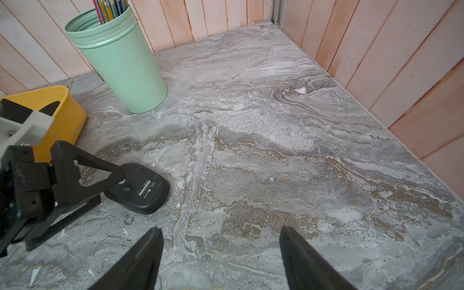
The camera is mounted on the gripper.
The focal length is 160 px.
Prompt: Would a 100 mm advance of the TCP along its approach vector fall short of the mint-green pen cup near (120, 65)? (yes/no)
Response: Yes.

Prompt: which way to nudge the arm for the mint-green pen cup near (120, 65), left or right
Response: Left.

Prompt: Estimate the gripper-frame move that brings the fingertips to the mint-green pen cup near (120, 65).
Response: 183 mm to the left / 74 mm up / 250 mm forward.

